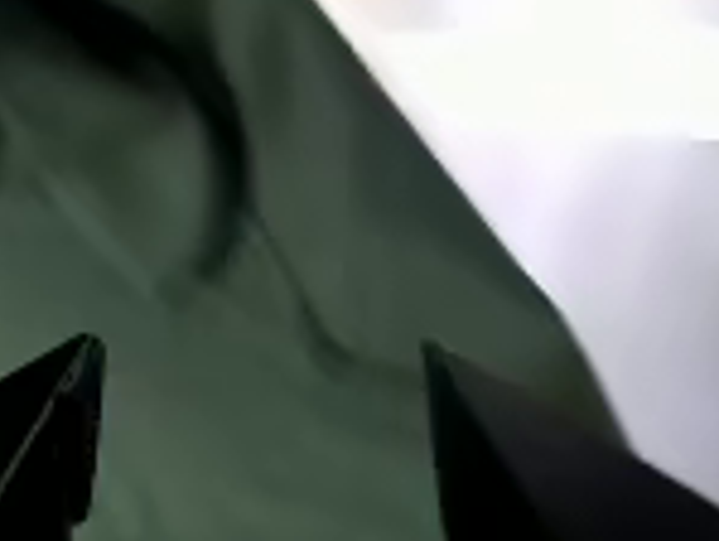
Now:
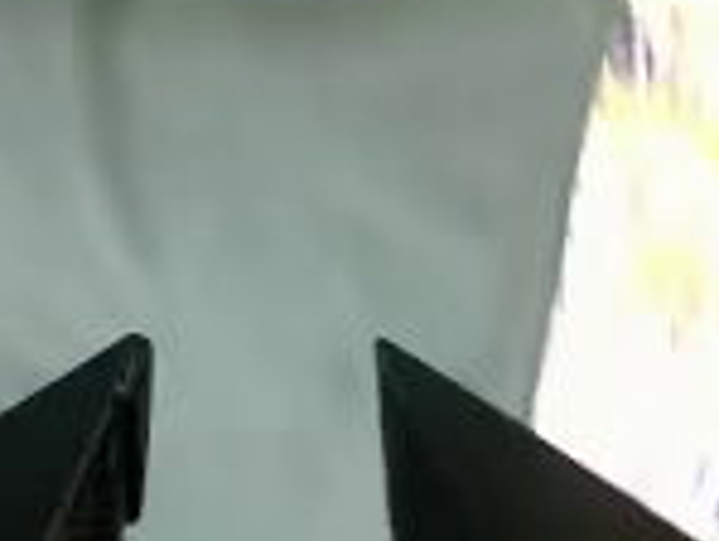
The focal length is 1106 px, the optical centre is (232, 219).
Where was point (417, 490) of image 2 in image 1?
on the gripper
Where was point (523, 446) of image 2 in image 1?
on the gripper
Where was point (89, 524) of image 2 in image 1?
on the gripper
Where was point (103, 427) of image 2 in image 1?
on the gripper
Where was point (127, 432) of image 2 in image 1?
on the gripper
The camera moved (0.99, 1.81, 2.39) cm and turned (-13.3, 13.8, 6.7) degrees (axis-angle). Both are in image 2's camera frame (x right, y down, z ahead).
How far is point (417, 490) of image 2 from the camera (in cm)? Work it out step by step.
Match in image 1: it moves with the camera, so can't triangulate
Depth: about 13.4 cm
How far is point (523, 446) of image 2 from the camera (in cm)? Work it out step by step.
Match in image 1: it moves with the camera, so can't triangulate
Depth: about 12.3 cm
